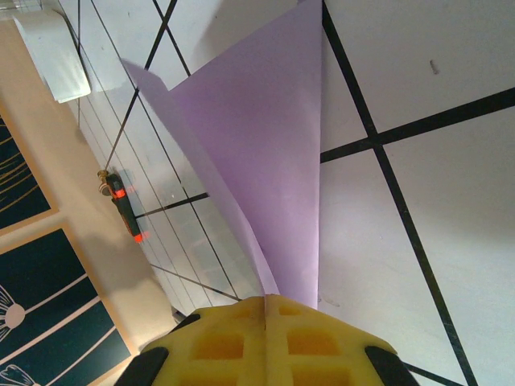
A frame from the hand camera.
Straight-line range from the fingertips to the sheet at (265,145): 69 mm.
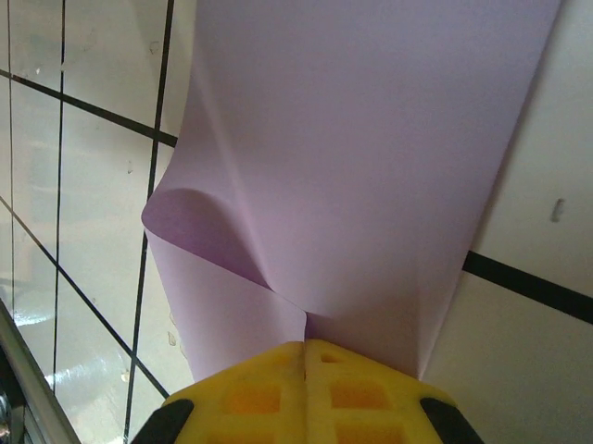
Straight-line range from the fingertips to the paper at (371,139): 57 mm.
